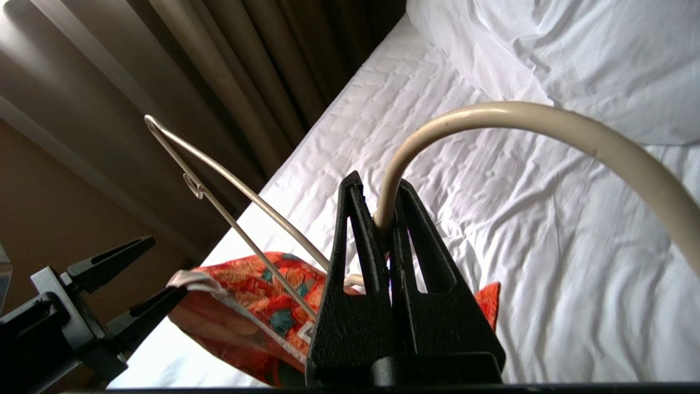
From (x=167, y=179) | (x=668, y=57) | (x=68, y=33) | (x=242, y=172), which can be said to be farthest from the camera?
(x=242, y=172)

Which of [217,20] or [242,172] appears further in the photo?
[242,172]

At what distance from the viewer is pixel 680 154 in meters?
0.64

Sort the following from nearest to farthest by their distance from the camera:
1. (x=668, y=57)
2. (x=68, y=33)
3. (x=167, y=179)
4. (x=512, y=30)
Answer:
(x=668, y=57) < (x=512, y=30) < (x=68, y=33) < (x=167, y=179)

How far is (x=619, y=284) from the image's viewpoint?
0.55m

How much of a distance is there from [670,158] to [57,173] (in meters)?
1.71

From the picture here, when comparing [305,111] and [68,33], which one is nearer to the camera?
[68,33]

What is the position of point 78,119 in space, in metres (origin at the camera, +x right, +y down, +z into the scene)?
(-0.946, -0.278, 1.214)

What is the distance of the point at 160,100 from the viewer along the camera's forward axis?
141.6 cm

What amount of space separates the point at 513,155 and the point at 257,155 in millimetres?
1197

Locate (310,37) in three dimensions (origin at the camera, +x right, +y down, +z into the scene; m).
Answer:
(-0.183, -0.742, 1.616)

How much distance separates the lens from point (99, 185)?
1294 millimetres

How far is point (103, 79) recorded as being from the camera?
1.25 metres

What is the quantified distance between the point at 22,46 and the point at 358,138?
1.07 metres

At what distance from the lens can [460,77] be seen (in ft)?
3.08

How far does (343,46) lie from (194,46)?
0.74 m

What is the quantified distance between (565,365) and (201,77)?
5.156ft

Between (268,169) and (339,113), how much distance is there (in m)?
0.76

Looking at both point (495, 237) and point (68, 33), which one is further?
point (68, 33)

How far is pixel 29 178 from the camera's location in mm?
1167

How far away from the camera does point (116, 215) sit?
1.40m

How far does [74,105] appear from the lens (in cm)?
119.8

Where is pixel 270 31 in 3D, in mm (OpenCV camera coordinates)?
(-330, -688, 1443)
